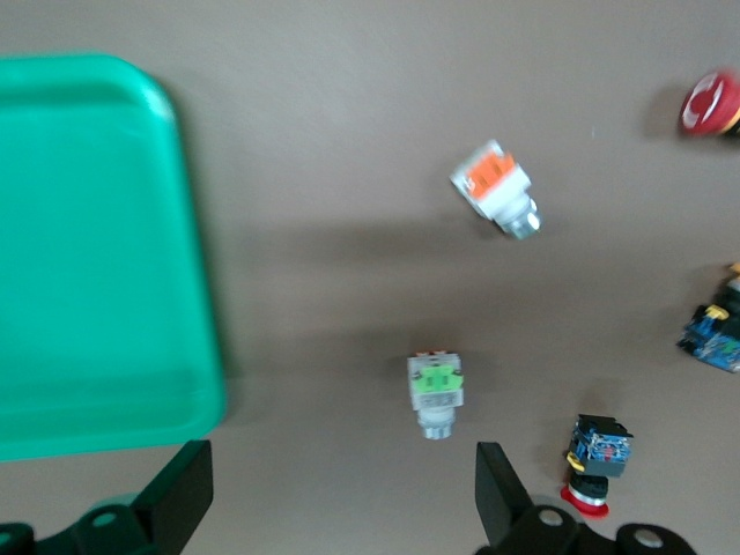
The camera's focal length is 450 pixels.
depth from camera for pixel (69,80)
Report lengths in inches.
Approx. 10.4 inches.

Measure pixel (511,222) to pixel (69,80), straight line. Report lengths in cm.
Approx. 29.0 centimeters.

